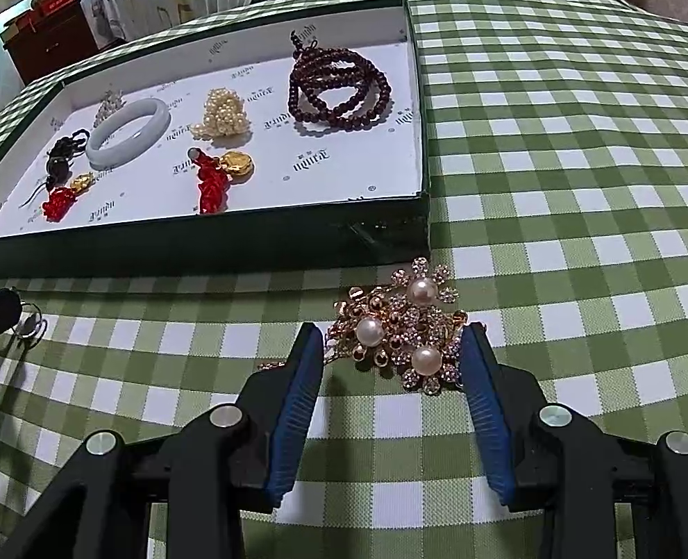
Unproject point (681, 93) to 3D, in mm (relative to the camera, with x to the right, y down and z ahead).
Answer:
(222, -118, 198)

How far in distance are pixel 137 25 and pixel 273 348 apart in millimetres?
1385

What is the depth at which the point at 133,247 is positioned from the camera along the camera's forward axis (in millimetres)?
165

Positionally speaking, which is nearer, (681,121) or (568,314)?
(568,314)

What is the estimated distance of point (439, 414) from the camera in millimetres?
127

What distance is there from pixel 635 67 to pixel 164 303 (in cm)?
32.6

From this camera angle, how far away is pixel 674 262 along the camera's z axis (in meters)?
0.14

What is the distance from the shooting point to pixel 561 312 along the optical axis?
5.39 inches

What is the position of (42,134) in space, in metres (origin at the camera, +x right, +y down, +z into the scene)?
(-0.279, -0.118, 0.301)

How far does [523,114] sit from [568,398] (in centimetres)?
15.7

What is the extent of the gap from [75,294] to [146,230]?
0.251 ft

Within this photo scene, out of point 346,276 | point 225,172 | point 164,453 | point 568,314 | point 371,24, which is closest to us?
point 164,453

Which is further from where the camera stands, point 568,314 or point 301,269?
point 301,269

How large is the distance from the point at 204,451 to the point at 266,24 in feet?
0.99

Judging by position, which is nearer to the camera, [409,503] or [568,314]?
[409,503]

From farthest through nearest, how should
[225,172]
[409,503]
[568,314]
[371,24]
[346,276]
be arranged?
[371,24]
[225,172]
[346,276]
[568,314]
[409,503]

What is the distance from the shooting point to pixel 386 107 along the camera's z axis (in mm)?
225

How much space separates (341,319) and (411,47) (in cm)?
17.1

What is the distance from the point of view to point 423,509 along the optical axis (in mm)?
111

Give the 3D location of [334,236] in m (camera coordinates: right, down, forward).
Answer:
(-0.003, -0.015, 0.150)

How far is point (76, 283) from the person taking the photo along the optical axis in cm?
19.3

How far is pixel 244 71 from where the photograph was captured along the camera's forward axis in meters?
0.29

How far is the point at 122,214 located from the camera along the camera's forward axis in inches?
8.49
